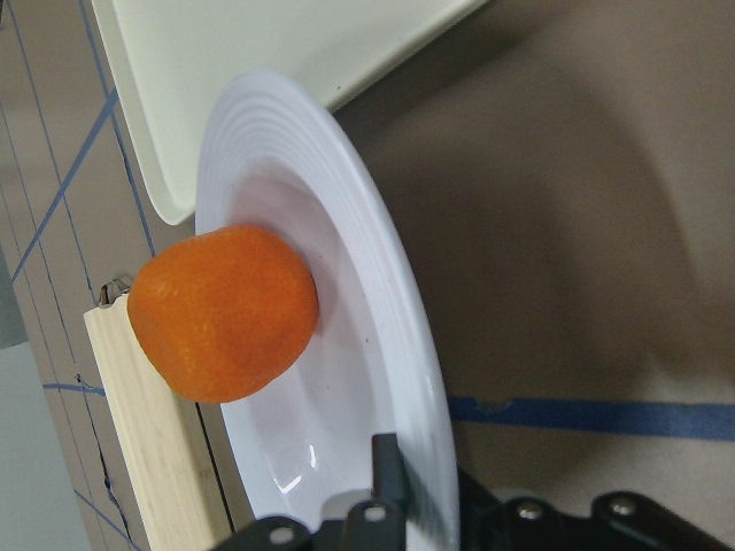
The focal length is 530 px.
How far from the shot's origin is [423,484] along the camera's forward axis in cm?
12.2

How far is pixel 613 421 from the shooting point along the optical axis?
0.148 m

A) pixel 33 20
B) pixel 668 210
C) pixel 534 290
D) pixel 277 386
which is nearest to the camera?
pixel 668 210

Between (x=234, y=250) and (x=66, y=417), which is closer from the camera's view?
(x=234, y=250)

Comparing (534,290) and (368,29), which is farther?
(368,29)

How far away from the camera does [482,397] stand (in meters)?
0.184

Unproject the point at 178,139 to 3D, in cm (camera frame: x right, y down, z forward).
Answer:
(-12.0, -8.1, 32.5)

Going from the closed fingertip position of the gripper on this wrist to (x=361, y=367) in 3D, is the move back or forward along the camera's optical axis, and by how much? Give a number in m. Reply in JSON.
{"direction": "forward", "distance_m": 0.055}

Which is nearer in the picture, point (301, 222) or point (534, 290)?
point (534, 290)

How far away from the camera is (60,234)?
653 mm

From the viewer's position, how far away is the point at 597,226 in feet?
0.460

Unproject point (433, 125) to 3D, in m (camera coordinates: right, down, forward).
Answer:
(0.019, -0.047, 0.172)

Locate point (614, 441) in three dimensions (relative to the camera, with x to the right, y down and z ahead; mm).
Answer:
(68, 48, 149)

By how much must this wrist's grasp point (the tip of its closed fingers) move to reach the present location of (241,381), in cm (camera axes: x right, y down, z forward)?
(-6.2, -1.8, 4.6)

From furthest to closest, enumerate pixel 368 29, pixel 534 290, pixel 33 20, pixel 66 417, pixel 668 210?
pixel 66 417
pixel 33 20
pixel 368 29
pixel 534 290
pixel 668 210

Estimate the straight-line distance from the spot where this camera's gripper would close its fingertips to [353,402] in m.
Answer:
0.069

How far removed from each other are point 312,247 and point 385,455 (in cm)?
9.6

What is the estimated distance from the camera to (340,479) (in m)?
0.239

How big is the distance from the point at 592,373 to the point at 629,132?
0.066 meters

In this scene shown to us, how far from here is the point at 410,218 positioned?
0.190 m

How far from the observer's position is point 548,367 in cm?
16.0

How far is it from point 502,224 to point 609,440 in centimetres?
6.9

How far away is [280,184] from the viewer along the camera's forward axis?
0.197 metres

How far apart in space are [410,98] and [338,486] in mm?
169

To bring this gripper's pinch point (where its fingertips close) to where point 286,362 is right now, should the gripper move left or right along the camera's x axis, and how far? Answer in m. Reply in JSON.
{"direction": "left", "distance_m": 0.047}

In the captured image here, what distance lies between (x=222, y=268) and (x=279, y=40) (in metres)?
0.100

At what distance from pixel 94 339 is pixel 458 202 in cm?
51.8
